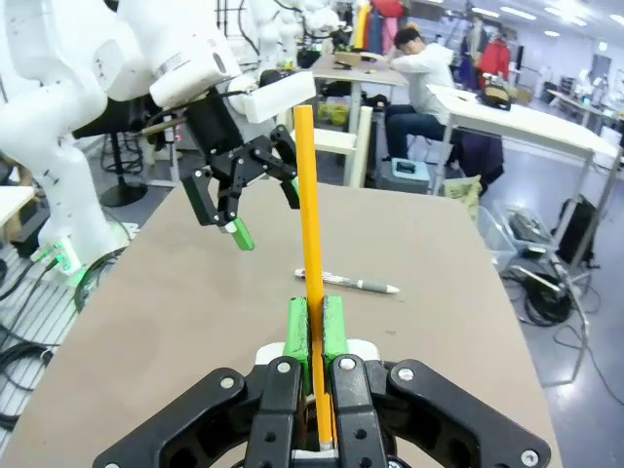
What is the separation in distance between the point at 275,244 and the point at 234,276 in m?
0.09

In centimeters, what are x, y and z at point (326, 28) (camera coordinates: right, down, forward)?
(8.9, -139.3, 201.8)

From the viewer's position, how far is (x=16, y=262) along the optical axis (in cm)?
63.9

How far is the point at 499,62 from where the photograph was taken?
13.879 feet

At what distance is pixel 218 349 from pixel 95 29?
24.29 inches

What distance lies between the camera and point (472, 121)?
4.661 feet

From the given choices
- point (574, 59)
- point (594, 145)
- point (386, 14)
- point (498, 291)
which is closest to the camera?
point (498, 291)

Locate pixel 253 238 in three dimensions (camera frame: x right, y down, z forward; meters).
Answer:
(-0.094, -0.006, 0.552)

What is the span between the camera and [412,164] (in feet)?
5.93

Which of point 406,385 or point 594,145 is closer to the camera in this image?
point 406,385

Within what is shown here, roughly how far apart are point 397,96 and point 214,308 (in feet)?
12.34

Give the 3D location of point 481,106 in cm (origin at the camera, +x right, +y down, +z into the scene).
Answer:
(84.9, -68.1, 154.9)

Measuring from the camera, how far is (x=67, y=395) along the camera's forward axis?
297 mm

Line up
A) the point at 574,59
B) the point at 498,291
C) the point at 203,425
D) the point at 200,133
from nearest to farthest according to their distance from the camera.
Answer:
the point at 203,425 → the point at 200,133 → the point at 498,291 → the point at 574,59

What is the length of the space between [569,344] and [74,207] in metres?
2.08

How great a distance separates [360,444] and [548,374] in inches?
68.26

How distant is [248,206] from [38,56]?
0.50m

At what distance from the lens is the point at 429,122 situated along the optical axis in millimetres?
2417

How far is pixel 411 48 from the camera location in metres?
2.14

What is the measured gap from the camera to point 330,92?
340.5cm

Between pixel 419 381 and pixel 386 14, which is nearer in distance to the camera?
pixel 419 381

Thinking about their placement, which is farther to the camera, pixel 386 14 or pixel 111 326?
pixel 386 14

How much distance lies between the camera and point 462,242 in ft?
1.87
